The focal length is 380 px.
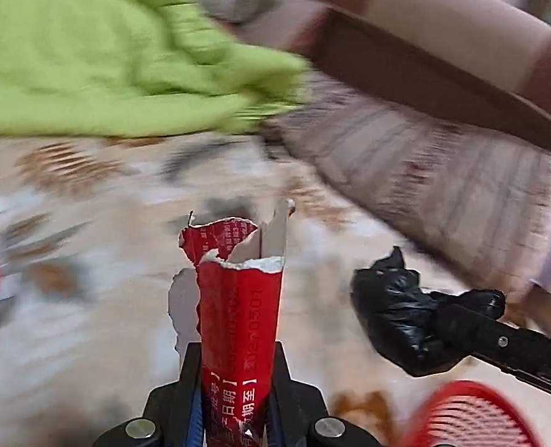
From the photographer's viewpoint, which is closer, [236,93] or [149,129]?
[149,129]

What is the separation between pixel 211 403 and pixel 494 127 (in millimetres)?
839

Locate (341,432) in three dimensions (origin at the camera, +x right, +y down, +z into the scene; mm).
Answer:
(16, 46, 76)

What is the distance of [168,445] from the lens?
0.235 feet

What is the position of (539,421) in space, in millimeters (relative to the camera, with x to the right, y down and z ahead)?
(381, 262, 389)

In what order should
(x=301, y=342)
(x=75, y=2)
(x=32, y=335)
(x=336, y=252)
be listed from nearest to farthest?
(x=32, y=335), (x=301, y=342), (x=336, y=252), (x=75, y=2)

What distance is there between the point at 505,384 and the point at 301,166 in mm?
482

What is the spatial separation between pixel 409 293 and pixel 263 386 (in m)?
0.125

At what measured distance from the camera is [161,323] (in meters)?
0.284

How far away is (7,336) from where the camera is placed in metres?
0.213

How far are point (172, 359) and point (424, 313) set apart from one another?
17.9 centimetres

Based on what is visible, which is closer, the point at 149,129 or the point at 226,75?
the point at 149,129

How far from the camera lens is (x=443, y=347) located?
0.164 meters

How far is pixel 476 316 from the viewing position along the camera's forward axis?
0.153m

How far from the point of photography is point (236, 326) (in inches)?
3.34

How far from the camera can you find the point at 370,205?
649mm

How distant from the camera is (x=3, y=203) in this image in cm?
32.1

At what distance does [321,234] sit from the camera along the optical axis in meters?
0.499

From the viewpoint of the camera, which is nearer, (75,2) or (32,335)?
(32,335)

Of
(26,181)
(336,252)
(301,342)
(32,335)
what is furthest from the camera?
(336,252)

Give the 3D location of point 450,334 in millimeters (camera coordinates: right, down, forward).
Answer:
(82, 49, 159)

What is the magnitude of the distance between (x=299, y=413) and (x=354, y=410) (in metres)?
0.240

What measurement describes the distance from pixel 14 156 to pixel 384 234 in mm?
547
